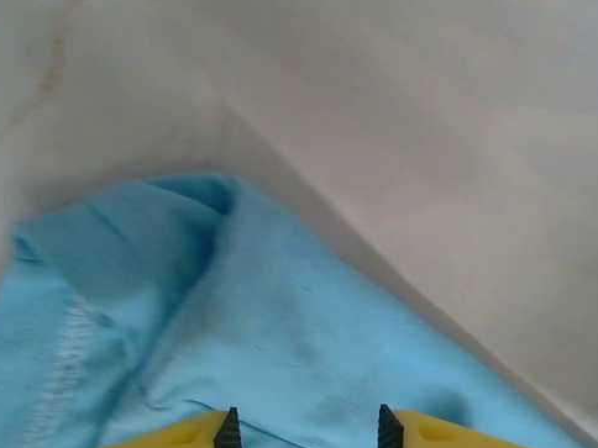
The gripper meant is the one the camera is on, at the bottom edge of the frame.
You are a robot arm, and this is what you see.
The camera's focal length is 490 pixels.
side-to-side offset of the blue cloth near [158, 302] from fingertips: It's 3 cm left.
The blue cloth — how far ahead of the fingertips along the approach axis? That'd be 2 cm.
